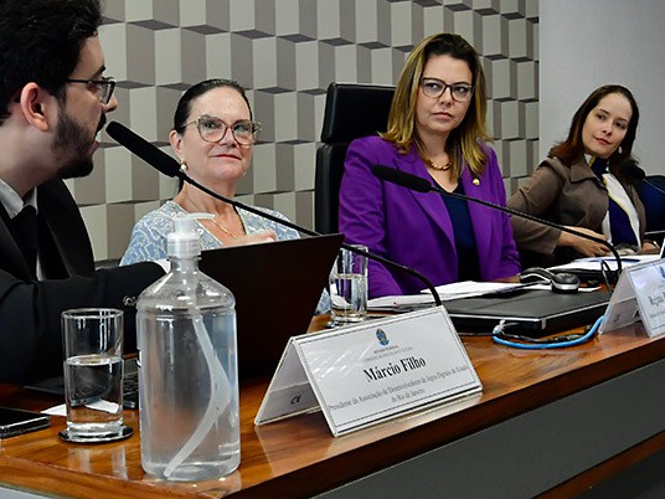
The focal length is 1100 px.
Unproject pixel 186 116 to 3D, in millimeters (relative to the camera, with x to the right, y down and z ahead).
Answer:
(-354, -324, 2655)

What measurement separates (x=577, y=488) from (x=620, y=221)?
2.53 meters

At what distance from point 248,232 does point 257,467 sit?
1654 mm

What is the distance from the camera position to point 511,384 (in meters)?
1.34

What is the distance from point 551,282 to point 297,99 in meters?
2.02

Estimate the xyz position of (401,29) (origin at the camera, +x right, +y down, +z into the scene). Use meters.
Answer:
(0.28, -0.88, 4.39)

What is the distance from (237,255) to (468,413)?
309 millimetres

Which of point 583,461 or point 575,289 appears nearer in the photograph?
point 583,461

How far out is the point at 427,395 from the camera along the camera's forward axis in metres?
1.22

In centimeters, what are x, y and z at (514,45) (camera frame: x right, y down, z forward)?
(86, -96, 517)

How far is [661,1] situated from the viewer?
6.64m

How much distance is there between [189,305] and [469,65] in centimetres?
207

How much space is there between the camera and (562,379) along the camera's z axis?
55.2 inches

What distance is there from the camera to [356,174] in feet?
9.18

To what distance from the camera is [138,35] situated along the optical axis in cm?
322

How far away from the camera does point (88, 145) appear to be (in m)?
1.64

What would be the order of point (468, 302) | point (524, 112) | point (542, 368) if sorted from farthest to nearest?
point (524, 112) → point (468, 302) → point (542, 368)

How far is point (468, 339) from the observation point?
5.48 feet

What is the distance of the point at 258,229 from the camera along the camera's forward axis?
266 centimetres

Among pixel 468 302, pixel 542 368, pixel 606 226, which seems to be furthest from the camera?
pixel 606 226

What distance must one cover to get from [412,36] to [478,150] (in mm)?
1607

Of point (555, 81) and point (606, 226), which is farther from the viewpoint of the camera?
point (555, 81)

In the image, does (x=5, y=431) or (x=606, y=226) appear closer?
(x=5, y=431)
